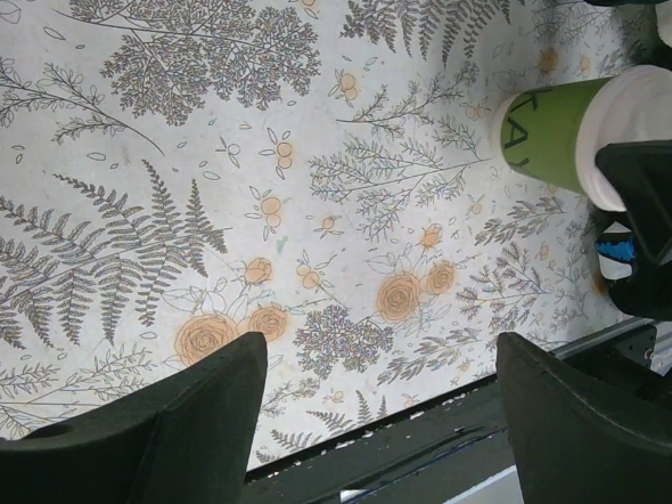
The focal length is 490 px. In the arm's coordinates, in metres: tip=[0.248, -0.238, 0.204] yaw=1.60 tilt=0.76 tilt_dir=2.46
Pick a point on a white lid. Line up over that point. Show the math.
White lid: pixel (641, 106)
Spot straight below the gripper: (224, 218)
Offset right in the image ≈ 0.222 m
Offset up in the image ≈ 0.068 m
Image right, in the arm's axes = (cos(yaw), sin(yaw)) = (cos(1.60), sin(1.60)) = (-0.029, 1.000)
Image up, in the arm's axes = (-sin(yaw), cos(yaw)) = (-1.000, -0.029)
Move = offset right * image right + offset up * image up = 0.222 * (-0.029, 1.000) + 0.068 * (-1.000, -0.029) = (-0.074, 0.220) m
Target = tip + move = (0.248, -0.238) + (-0.074, 0.220) = (0.174, -0.018) m
Distance to move = sqrt((-0.074)^2 + 0.220^2) = 0.232 m
Lined up already (within 0.02 m)? 0.232 >= 0.02, so no
